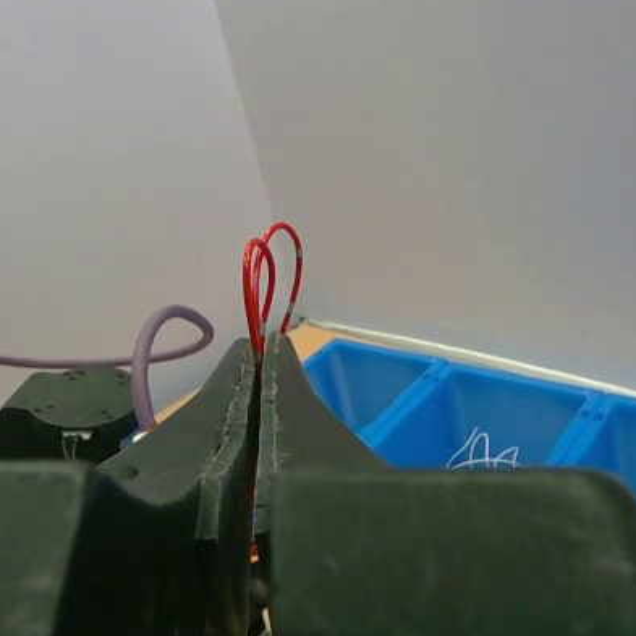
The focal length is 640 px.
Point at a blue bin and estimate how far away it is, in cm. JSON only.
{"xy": [474, 418], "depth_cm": 63.3}
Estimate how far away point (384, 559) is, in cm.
3.1
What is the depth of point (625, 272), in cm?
67.0
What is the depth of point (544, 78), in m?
0.650
